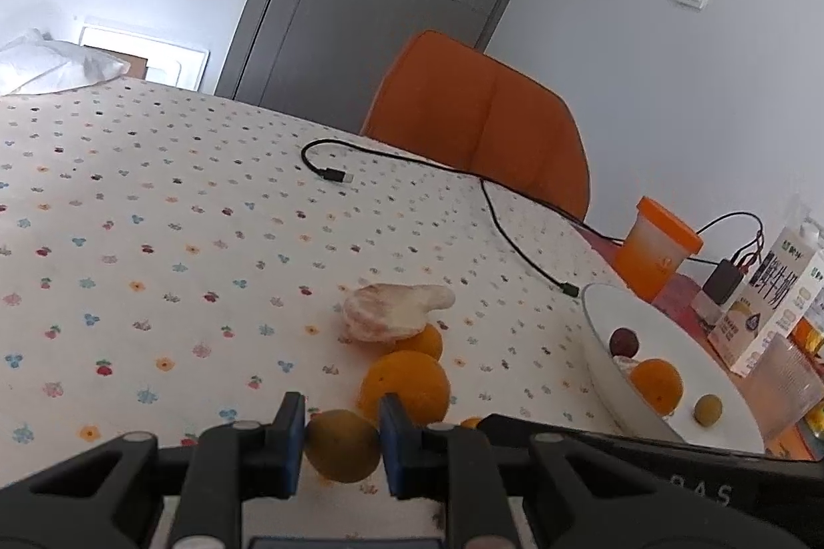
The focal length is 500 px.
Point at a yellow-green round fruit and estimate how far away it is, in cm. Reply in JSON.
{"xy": [340, 446], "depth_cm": 12.3}
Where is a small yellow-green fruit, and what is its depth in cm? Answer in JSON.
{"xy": [707, 408], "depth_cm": 31.6}
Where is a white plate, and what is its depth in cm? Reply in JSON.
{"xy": [603, 368], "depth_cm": 28.0}
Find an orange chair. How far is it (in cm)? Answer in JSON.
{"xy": [475, 121], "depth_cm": 81.8}
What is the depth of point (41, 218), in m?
0.227
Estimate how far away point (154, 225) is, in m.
0.264
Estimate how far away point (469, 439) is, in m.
0.099
